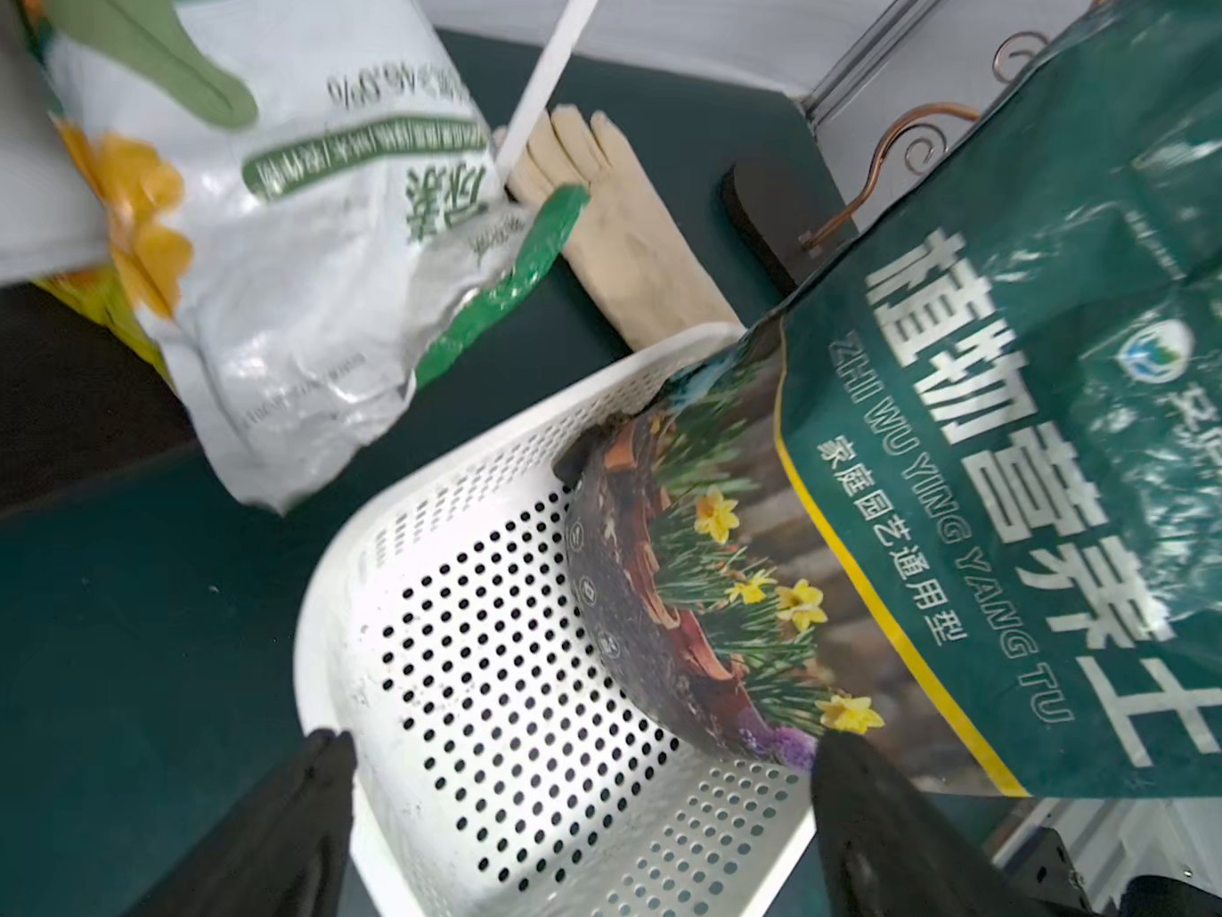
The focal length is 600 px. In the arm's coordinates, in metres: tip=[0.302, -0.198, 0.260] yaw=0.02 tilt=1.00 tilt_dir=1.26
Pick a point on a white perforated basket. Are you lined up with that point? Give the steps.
White perforated basket: at (568, 847)
Where the gripper would land if lowered vertically: (356, 749)
Error right in the image ~ 0.115 m
Error up in the image ~ -0.045 m
Image right, in the arm's axes = (cos(yaw), sin(yaw)) = (cos(0.02), sin(0.02)) = (1.000, 0.020)
Image up, in the arm's axes = (-sin(yaw), cos(yaw)) = (-0.020, 1.000)
Move = error right * image right + error up * image up = 0.115 * (1.000, 0.020) + (-0.045) * (-0.020, 1.000) = (0.116, -0.043) m
Target = tip + move = (0.302, -0.198) + (0.116, -0.043) = (0.418, -0.241) m
Length of the move = sqrt(0.116**2 + (-0.043)**2) = 0.124 m
Lined up (within 0.02 m)? 0.124 >= 0.02, so no
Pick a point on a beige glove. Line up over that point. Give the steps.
Beige glove: at (645, 279)
Where the gripper would land if lowered vertically: (356, 749)
Error right in the image ~ 0.164 m
Error up in the image ~ 0.309 m
Image right, in the arm's axes = (cos(yaw), sin(yaw)) = (cos(0.02), sin(0.02)) = (1.000, 0.020)
Image up, in the arm's axes = (-sin(yaw), cos(yaw)) = (-0.020, 1.000)
Move = error right * image right + error up * image up = 0.164 * (1.000, 0.020) + 0.309 * (-0.020, 1.000) = (0.158, 0.312) m
Target = tip + move = (0.302, -0.198) + (0.158, 0.312) = (0.460, 0.114) m
Length of the move = sqrt(0.158**2 + 0.312**2) = 0.350 m
Lined up already (within 0.02 m)? 0.350 >= 0.02, so no
